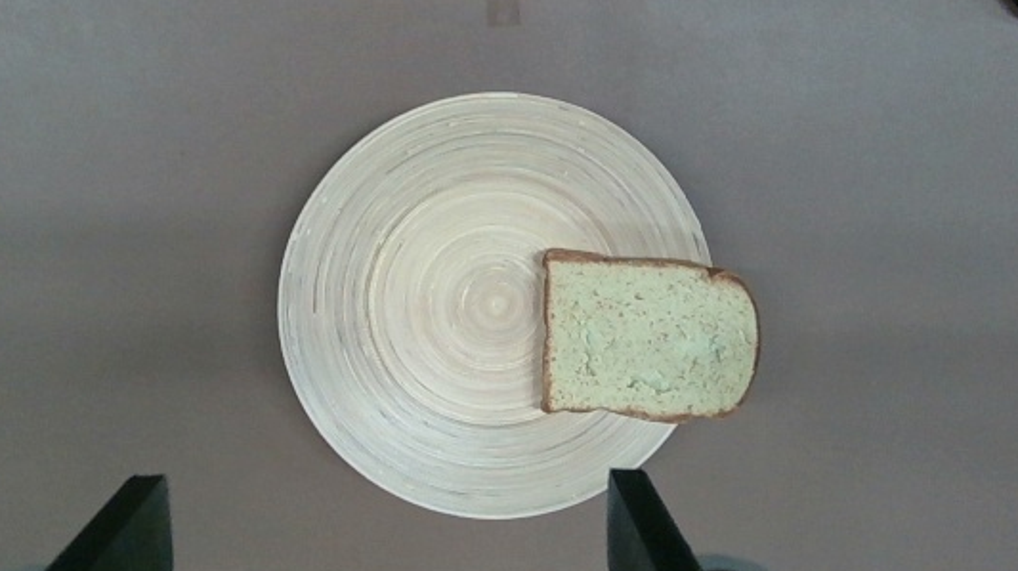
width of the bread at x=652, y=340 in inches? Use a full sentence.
The real width of the bread at x=652, y=340 is roughly 5.4 in.

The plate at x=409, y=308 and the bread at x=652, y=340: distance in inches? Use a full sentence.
The segment joining the plate at x=409, y=308 and the bread at x=652, y=340 has a length of 6.6 in.

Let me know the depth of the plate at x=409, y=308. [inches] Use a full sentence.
Seen from the camera, the plate at x=409, y=308 lies at a depth of 20.9 in.

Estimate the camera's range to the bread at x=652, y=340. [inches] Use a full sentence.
The distance between the lens and the bread at x=652, y=340 is 19.6 in.

